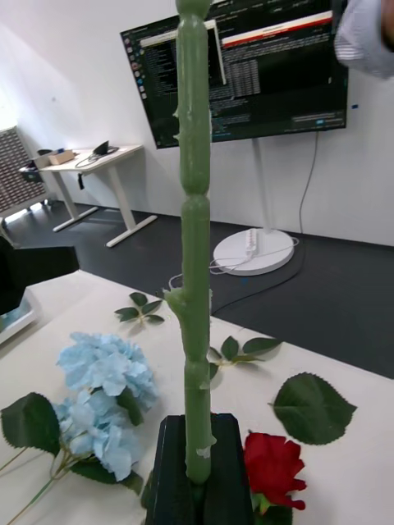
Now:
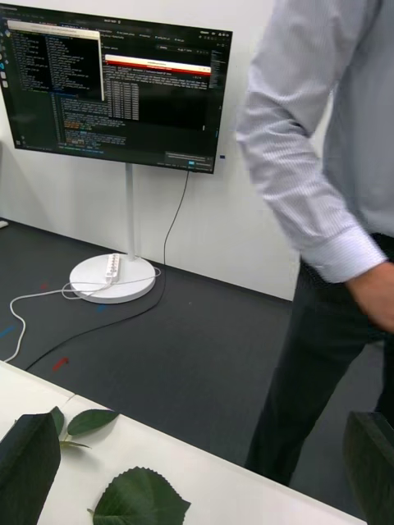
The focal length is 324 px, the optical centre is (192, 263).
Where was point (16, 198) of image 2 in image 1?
[160, 193]
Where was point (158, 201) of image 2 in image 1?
[288, 170]
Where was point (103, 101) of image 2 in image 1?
[225, 84]
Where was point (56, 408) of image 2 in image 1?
[230, 337]
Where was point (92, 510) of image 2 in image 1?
[271, 403]
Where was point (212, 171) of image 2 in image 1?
[344, 125]
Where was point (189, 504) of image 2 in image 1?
[355, 407]
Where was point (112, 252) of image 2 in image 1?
[248, 228]
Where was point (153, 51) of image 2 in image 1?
[268, 17]
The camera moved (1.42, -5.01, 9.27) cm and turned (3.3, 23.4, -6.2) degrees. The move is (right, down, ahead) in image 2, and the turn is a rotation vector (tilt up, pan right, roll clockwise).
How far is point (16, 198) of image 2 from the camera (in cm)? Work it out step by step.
Same point in image 1: (160, 193)
Lens distortion: small
Without the rotation = (160, 193) rotated by (-3.3, -23.4, 6.2) degrees = (22, 193)
Shift in x = 22 − 16 = 6 px, too small to triangulate
Estimated depth ≈ 252.1 cm
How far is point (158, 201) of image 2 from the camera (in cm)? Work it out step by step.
Same point in image 1: (288, 170)
Lens distortion: small
Without the rotation = (288, 170) rotated by (-3.3, -23.4, 6.2) degrees = (161, 197)
Shift in y = 197 − 201 = -4 px, too small to triangulate
Estimated depth ≈ 203.2 cm
